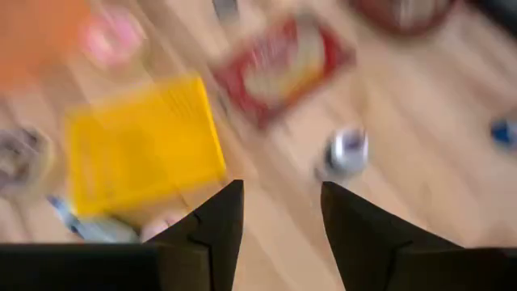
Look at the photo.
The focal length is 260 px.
Q1. After a horizontal flip of the picture, which one should I tell a viewer is the rightmost, the red packet at pixel (292, 59) or the bottle at pixel (99, 229)?
A) the red packet B) the bottle
A1. B)

Q2. Is the gripper's right side, from the camera's view, the side facing the bottle at pixel (99, 229)?
A) yes B) no
A2. B)

